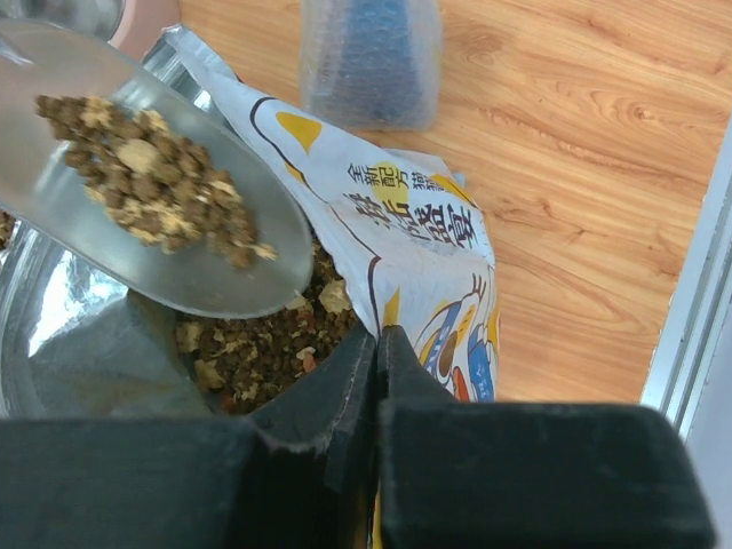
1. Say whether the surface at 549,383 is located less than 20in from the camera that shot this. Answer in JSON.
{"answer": true}
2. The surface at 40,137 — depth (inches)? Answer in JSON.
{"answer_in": 6.4}
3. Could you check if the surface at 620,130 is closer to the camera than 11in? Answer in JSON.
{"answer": false}
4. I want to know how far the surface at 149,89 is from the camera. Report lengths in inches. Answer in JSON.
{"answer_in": 6.8}
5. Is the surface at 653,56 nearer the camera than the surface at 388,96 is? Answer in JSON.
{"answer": false}
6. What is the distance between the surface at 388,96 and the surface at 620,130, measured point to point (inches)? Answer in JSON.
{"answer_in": 9.1}
